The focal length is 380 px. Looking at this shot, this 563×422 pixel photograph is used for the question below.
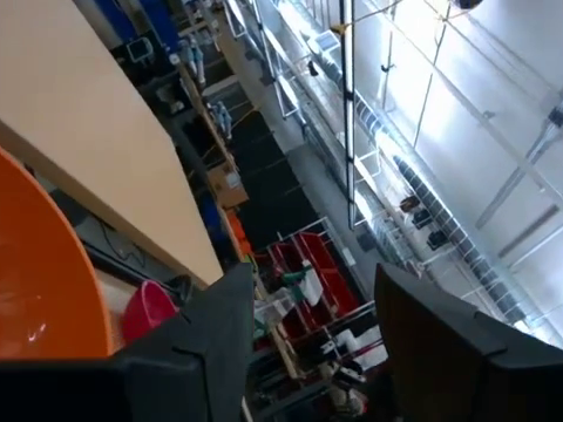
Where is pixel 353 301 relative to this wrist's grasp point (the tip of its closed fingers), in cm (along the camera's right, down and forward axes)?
(100.4, 125.6, 520.3)

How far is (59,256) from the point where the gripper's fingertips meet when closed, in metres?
0.24

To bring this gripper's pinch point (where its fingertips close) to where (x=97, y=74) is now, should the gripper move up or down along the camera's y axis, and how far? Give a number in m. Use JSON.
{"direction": "up", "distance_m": 0.345}

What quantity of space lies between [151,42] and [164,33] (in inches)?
15.57

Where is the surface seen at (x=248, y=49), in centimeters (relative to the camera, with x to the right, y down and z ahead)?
(-49.5, -240.4, 567.1)

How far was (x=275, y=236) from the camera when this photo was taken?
207.82 inches

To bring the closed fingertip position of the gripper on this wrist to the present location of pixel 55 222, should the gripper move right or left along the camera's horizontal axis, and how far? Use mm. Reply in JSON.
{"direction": "left", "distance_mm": 172}

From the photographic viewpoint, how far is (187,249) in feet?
3.02

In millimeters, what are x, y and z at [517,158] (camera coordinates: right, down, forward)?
(1903, -420, 3016)

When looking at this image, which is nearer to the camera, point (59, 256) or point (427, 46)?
point (59, 256)

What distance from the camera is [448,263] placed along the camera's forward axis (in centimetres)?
491.8

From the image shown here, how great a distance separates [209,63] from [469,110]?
132.24 inches

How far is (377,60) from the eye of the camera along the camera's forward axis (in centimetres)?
443.6

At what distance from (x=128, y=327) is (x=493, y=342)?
523mm

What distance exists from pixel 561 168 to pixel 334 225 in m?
3.11

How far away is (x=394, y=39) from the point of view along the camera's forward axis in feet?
13.12

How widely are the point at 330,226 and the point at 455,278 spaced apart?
180.7 cm

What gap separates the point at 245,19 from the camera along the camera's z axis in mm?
5551

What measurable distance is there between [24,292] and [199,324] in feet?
0.87

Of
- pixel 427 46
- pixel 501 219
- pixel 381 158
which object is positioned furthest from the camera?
pixel 381 158

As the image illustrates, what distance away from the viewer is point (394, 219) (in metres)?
5.38

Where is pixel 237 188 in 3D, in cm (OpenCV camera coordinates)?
(-42.6, -22.3, 371.2)

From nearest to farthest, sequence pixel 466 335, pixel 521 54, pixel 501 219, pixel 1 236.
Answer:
pixel 466 335 → pixel 1 236 → pixel 521 54 → pixel 501 219

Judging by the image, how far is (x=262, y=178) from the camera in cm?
545.8

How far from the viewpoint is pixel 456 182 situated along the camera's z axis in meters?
4.36

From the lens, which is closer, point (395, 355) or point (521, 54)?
point (395, 355)

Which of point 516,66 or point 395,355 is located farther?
point 516,66
